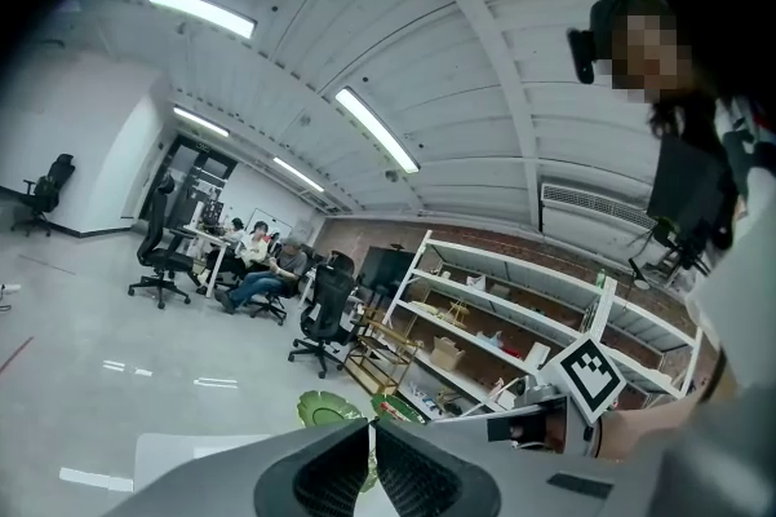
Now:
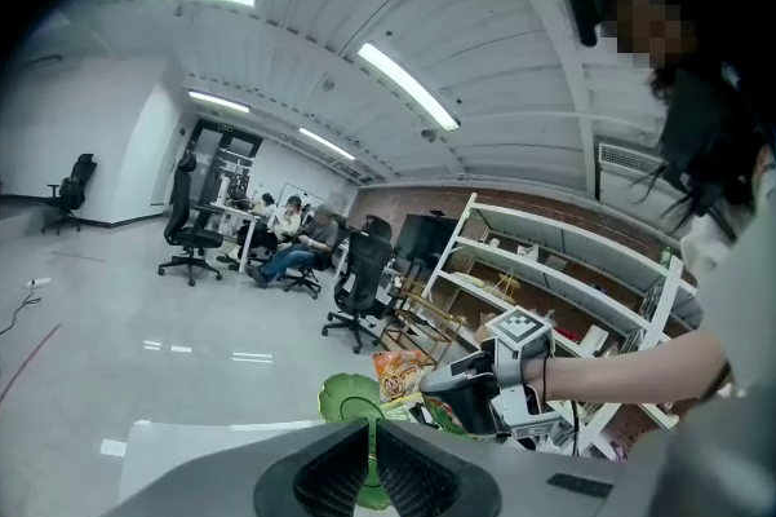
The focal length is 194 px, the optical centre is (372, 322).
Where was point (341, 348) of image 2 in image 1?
[307, 373]
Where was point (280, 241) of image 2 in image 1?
[249, 267]
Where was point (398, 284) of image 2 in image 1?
[360, 312]
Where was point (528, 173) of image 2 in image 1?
[480, 210]
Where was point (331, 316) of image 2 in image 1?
[296, 342]
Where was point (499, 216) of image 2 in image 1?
[450, 251]
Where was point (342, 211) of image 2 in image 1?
[309, 238]
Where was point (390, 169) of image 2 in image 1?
[356, 202]
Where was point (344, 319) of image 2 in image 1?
[309, 346]
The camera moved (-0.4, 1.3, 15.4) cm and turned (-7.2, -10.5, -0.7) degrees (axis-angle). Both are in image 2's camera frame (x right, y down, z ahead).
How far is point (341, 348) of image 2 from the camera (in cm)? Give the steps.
Same point in image 1: (307, 373)
Lens distortion: small
Corrected for the turn = (307, 373) rotated by (7.2, 10.5, 0.7) degrees = (345, 345)
Parallax in x = 345 - 341 = 4 px, too small to triangulate
Depth ≈ 172.7 cm
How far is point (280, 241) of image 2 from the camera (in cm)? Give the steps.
Same point in image 1: (249, 267)
Lens distortion: too large to triangulate
Depth ≈ 240.9 cm
